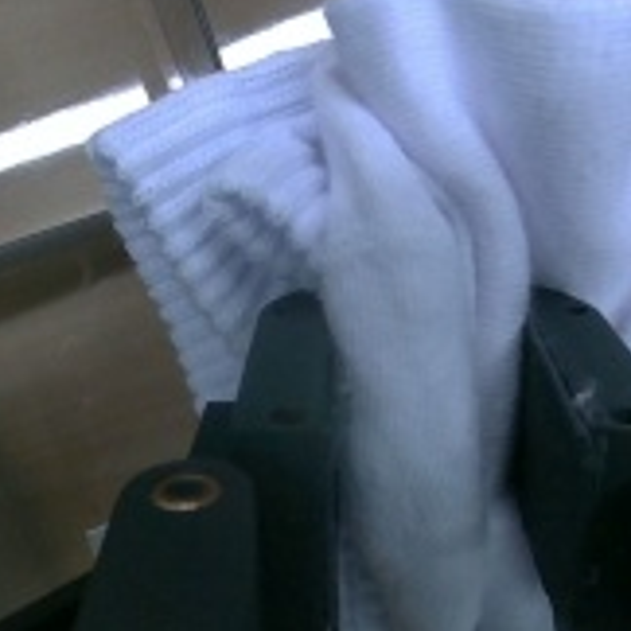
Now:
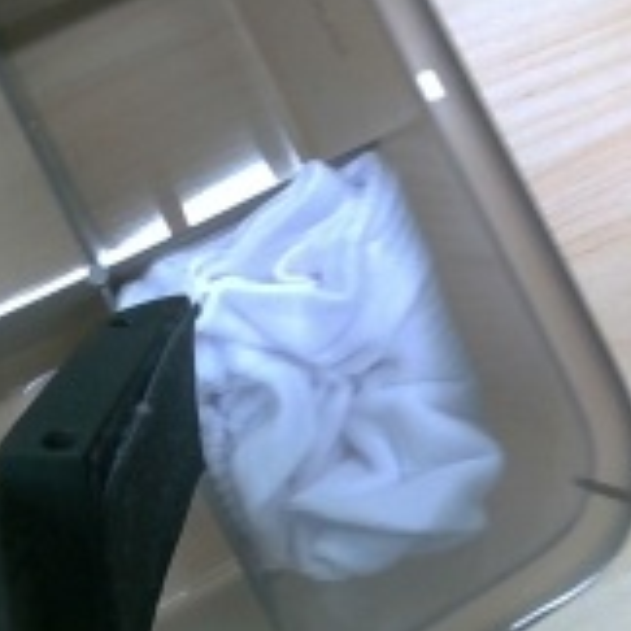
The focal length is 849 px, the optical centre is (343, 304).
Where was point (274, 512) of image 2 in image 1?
[430, 488]
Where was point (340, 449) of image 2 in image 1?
hidden
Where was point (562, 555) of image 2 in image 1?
out of view
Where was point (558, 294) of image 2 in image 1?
out of view
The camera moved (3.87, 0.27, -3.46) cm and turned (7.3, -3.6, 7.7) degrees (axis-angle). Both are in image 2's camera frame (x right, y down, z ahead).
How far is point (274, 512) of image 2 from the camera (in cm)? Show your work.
Match in image 1: (430, 488)
Lens distortion: small
Corrected for the turn = (430, 488) rotated by (-7.3, 3.6, -7.7) degrees = (521, 589)
Parallax in x = 521 − 274 = 247 px
Pixels from centre = 521 − 343 = 178 px
Depth = (focal length × move right − pixels from centre × move ahead) / parallax = (849 × 3.87 − 178 × (-3.46)) / 247 = (3285.63 − (-615.88)) / 247 = 3901.51 / 247 = 15.8 cm
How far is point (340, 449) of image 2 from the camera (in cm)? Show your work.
Match in image 1: hidden, so can't triangulate
Depth ≈ 15.8 cm
